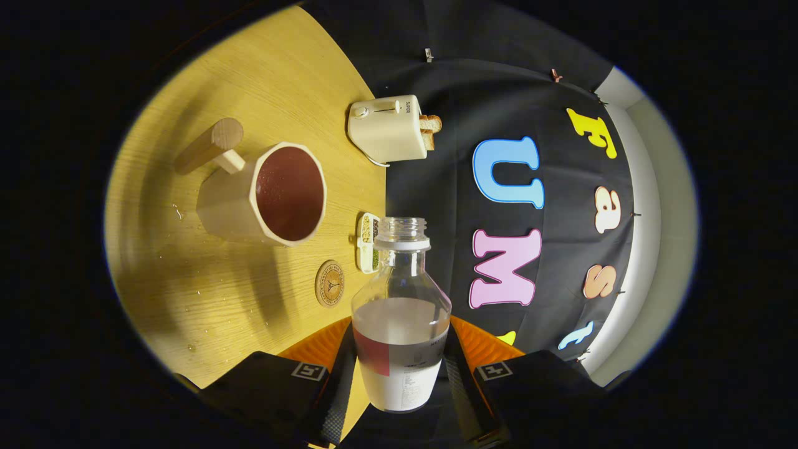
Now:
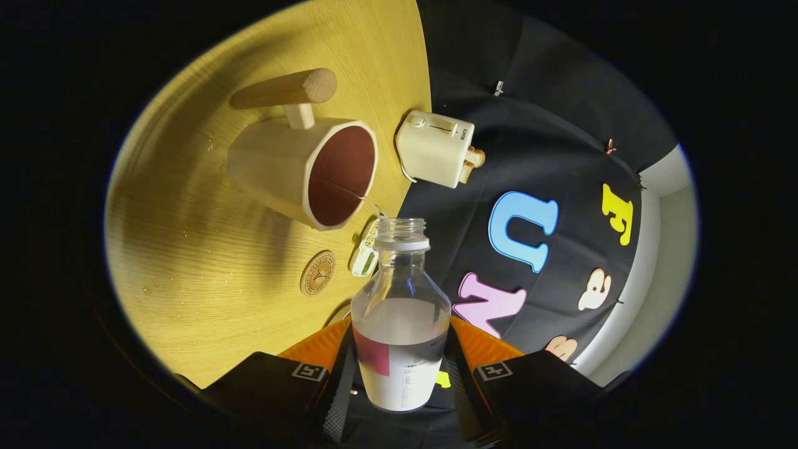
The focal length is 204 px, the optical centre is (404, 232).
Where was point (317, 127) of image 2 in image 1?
[248, 165]
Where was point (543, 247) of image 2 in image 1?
[536, 182]
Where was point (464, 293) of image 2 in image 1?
[479, 252]
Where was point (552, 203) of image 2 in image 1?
[526, 139]
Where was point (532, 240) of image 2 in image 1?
[522, 179]
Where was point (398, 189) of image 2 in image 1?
[374, 179]
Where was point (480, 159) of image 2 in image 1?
[437, 124]
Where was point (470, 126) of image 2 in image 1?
[411, 98]
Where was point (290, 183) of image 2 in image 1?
[247, 219]
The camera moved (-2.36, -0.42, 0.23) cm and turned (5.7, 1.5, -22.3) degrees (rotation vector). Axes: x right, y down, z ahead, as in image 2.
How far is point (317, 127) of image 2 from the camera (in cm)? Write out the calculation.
Match in image 1: (248, 165)
Lens distortion: too large to triangulate
Estimated depth ≈ 8.0 cm
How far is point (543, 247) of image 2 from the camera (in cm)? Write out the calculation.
Match in image 1: (536, 182)
Lens distortion: too large to triangulate
Estimated depth ≈ 69.6 cm
